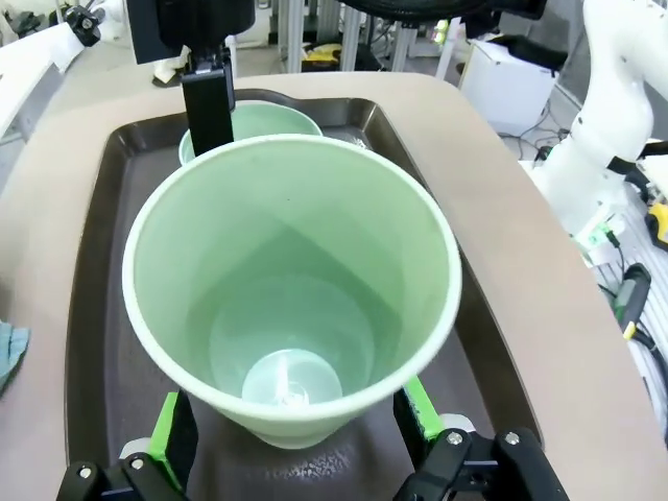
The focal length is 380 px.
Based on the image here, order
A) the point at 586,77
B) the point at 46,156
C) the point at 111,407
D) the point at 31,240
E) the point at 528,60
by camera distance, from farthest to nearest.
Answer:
the point at 586,77
the point at 528,60
the point at 46,156
the point at 31,240
the point at 111,407

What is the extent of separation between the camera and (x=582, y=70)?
2.43 m

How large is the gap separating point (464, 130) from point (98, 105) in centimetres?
47.0

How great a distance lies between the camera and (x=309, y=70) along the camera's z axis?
1840mm

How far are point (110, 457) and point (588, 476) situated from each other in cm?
33.6

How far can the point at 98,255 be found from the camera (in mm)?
262

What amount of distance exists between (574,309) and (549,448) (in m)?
0.13

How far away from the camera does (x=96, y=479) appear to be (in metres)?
0.07

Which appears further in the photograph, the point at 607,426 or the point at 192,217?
the point at 607,426

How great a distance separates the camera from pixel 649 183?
60.8cm

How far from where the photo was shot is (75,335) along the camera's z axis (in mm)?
210

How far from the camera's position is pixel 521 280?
0.983ft

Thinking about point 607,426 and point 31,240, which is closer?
point 607,426

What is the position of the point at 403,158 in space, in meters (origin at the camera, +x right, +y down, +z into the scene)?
(0.072, -0.093, 0.337)

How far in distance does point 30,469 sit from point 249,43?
278.5 cm

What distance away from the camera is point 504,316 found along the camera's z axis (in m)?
0.28

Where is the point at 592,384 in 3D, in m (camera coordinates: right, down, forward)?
(0.220, 0.104, 0.245)

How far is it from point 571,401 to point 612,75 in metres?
0.41

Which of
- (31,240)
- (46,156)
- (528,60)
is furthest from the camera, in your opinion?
(528,60)

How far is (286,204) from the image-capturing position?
122 millimetres

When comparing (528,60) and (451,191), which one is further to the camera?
(528,60)

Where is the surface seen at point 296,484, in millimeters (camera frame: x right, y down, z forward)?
(-17, 133, 195)

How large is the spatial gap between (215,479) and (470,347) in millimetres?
191
